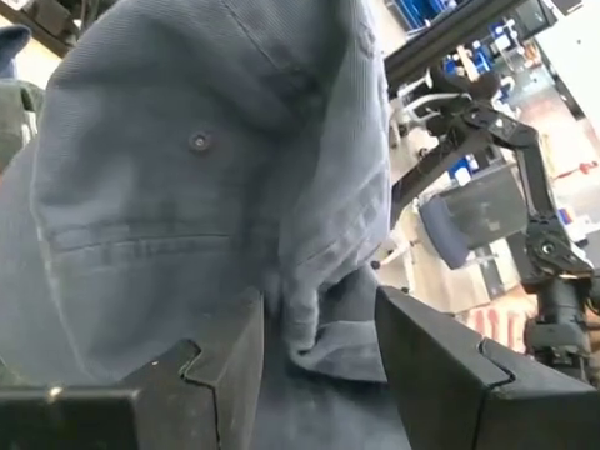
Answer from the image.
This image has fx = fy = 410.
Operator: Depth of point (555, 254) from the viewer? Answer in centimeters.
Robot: 52.9cm
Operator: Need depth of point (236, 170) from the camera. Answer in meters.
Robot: 0.123m
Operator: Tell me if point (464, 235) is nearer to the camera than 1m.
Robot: no
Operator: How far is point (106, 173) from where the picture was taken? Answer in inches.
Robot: 4.4in
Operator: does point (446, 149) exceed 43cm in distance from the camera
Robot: yes
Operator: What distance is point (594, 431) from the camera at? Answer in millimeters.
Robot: 41mm
